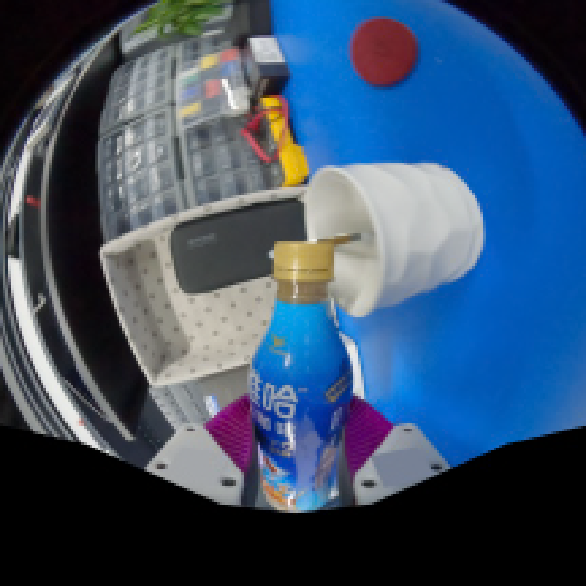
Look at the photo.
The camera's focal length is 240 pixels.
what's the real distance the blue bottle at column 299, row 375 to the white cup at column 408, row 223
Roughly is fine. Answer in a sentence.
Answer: Measured in 3D, the distance from the blue bottle at column 299, row 375 to the white cup at column 408, row 223 is 76 mm.
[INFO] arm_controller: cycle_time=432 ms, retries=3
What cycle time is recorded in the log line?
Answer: The recorded cycle time is 432 ms.
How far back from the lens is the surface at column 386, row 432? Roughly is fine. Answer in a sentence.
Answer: Looking through the camera, the surface at column 386, row 432 is about 86 mm away.
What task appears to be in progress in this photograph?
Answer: A gripper appears to be grasping and moving a bottled drink.
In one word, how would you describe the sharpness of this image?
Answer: Blurry
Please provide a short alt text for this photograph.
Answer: A wide-angle view of a gripper holding a bottle over a blue surface, with a white cup and storage containers nearby.
